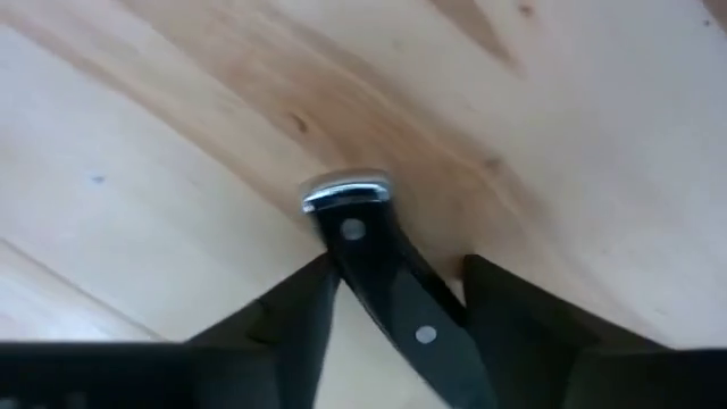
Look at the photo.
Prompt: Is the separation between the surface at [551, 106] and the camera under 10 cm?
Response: yes

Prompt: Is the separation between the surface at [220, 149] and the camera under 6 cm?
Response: no

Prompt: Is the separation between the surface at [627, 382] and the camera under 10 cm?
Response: yes

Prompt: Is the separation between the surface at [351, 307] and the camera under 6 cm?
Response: no

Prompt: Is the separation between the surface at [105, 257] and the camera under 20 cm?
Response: yes

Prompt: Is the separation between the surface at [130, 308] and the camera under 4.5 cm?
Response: no

